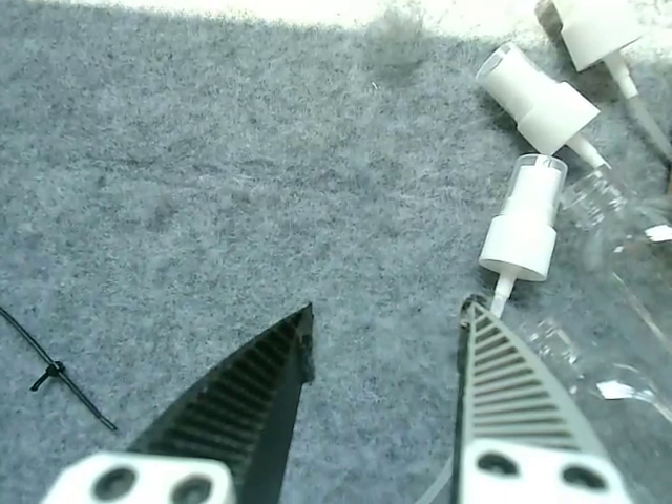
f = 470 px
At what distance from the camera does the point at (475, 225) appear? Report lengths in centimetres. Answer: 17.8
At what distance from the camera does the point at (25, 354) appear? Report lengths in centimetres. Answer: 19.3
At what distance from the camera does the point at (429, 200) appear? Report lengths in centimetres. Answer: 18.2
At what distance from the camera does the point at (158, 458) appear? Report lengths in centimetres. Answer: 7.7
At what distance from the camera does the point at (16, 103) appear? Report lengths in centimetres. Answer: 20.9
At what distance from the camera does the point at (571, 244) appear? Report lengths in centimetres. Answer: 17.3
distance camera the point at (32, 175)
Report lengths in centimetres. Answer: 20.3
